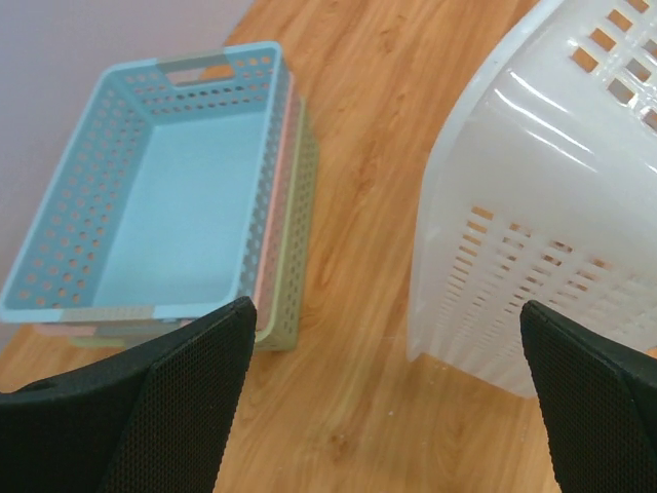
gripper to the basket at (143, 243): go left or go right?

left

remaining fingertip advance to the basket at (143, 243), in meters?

~0.218 m

